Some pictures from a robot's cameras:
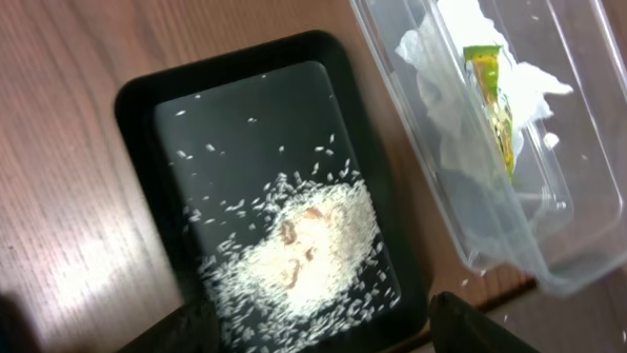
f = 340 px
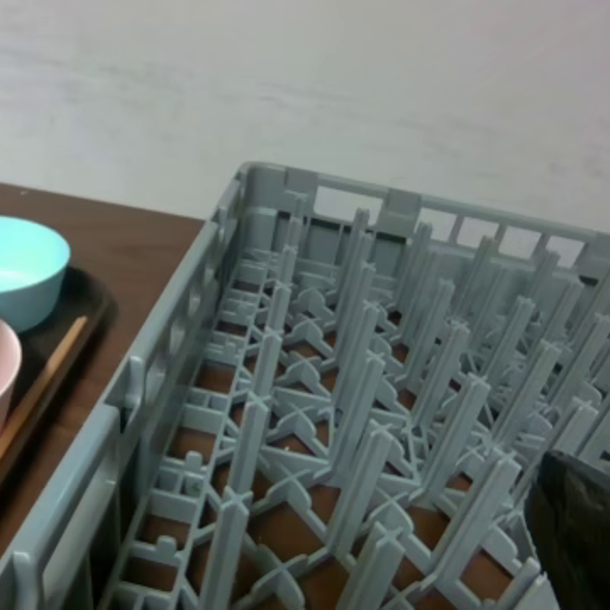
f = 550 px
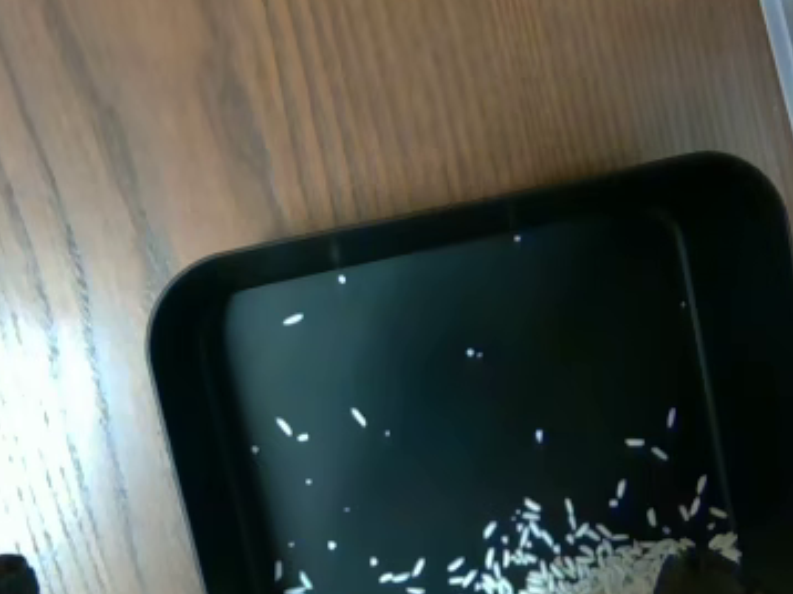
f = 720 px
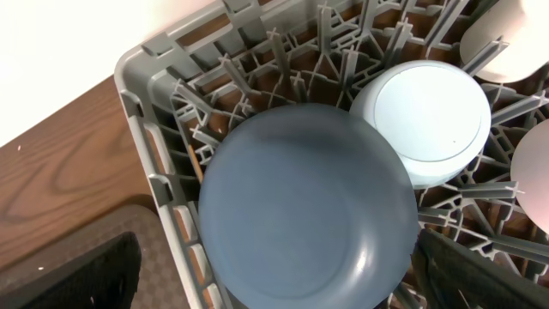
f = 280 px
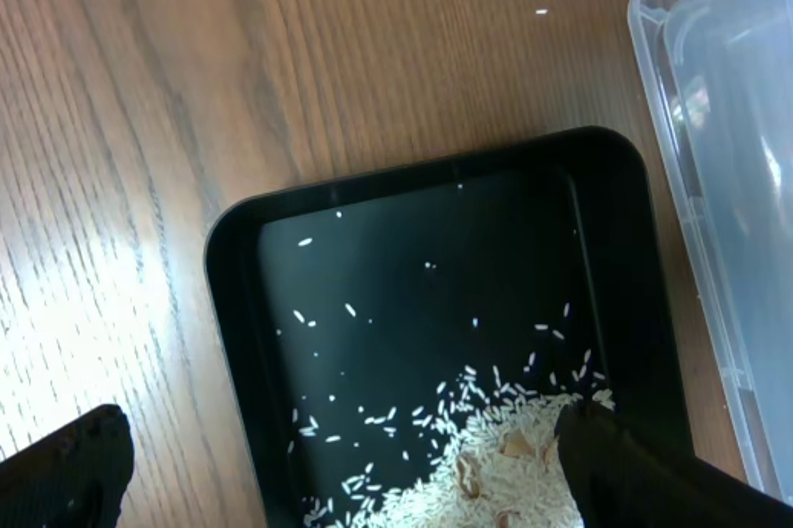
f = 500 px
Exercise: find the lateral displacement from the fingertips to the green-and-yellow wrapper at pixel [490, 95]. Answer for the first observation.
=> 0.161 m to the right
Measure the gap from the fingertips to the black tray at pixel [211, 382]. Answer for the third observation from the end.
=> 0.143 m
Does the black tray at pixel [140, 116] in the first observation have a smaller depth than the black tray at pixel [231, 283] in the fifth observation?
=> No
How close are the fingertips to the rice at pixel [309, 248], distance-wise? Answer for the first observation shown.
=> 0.209 m
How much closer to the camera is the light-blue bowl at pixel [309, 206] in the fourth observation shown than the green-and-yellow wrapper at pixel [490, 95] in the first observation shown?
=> 0.117 m
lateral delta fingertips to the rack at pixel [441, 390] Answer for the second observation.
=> 0.124 m to the right
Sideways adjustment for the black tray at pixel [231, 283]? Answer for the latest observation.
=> 0.049 m to the left
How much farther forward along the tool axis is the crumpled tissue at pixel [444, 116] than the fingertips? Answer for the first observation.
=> 0.211 m
